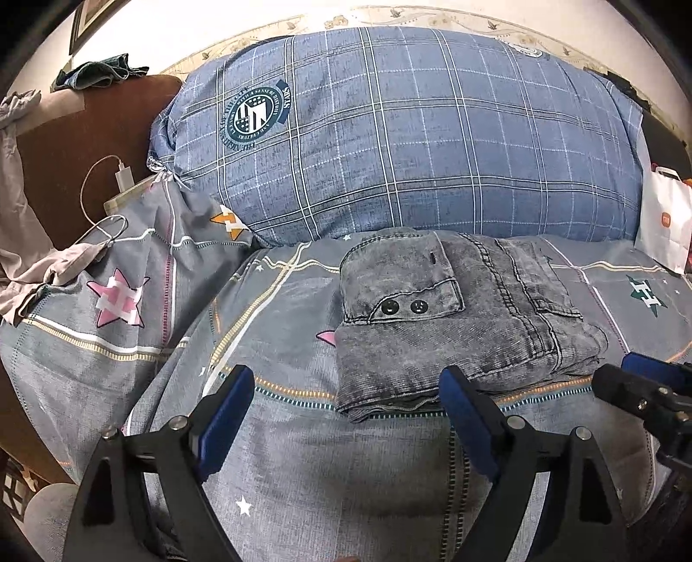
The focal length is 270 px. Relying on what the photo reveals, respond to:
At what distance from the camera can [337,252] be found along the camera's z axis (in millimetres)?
422

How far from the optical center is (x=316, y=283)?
1.152ft

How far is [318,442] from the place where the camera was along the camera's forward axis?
0.18m

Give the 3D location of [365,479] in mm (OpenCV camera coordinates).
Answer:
(15, 131, 157)

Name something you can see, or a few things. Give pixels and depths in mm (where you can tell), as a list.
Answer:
- grey denim pants (454, 320): 200 mm
- grey patterned bedsheet (281, 467): 168 mm
- brown headboard (65, 164)
- beige garment (26, 260)
- white paper bag (666, 225)
- big blue plaid pillow (411, 147): 403 mm

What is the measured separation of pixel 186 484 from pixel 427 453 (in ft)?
0.56

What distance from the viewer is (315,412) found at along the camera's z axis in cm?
20.5

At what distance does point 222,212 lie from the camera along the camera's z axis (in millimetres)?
458

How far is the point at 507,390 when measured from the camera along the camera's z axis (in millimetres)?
170

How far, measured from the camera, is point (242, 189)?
0.45m

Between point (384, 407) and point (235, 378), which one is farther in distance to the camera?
point (384, 407)

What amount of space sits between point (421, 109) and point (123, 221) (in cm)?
56.1

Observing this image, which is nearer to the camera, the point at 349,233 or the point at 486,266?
the point at 486,266

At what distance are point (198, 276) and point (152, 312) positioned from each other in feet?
0.31

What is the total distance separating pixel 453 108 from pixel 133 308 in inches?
23.05

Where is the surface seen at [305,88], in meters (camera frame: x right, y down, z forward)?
(-0.067, -0.353, 0.352)

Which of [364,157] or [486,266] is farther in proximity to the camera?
[364,157]

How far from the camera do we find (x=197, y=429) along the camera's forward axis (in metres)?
0.07
